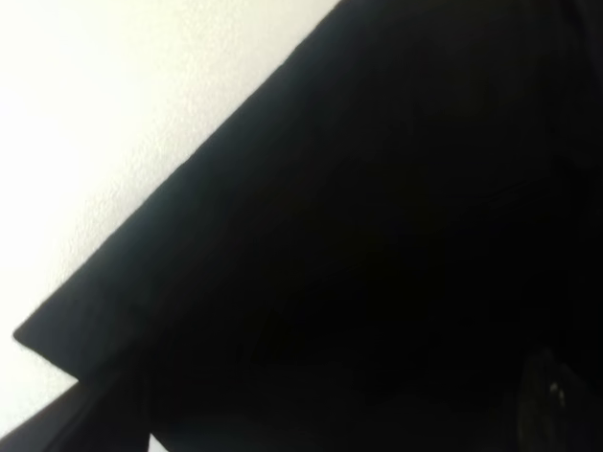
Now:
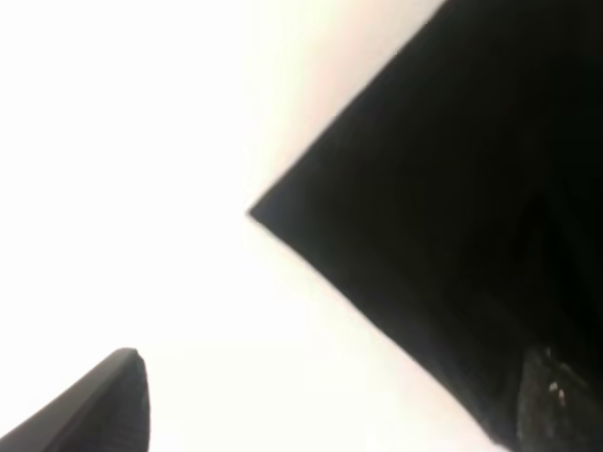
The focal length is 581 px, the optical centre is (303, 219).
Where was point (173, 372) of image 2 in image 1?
out of view
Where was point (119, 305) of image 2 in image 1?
out of view
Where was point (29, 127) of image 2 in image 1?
out of view
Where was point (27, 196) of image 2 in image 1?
out of view
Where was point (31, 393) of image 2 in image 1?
out of view
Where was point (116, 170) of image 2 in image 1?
out of view
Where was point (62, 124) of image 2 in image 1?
out of view
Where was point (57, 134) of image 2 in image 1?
out of view
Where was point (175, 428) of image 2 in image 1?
out of view
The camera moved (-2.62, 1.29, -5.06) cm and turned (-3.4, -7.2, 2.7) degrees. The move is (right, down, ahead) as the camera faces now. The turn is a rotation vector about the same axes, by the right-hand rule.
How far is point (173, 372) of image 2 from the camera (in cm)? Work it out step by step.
In image 1: out of view, so can't triangulate
Depth by eye ≈ 21.3 cm
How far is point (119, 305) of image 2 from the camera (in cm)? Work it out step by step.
In image 1: out of view, so can't triangulate
Depth by eye ≈ 20.5 cm
